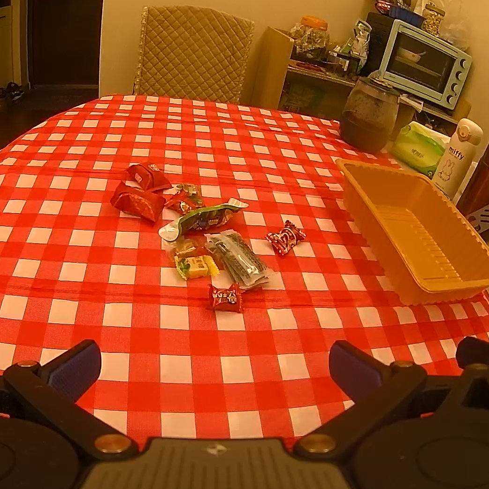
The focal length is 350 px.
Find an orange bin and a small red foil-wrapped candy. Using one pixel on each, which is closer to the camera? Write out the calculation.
Orange bin: pixel (429, 252), depth: about 49.3 cm
Small red foil-wrapped candy: pixel (223, 298), depth: about 34.3 cm
Comparison: 34.3 < 49.3
Closer: small red foil-wrapped candy
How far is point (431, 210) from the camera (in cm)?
52.9
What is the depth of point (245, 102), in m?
1.505
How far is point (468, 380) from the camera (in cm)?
7.1
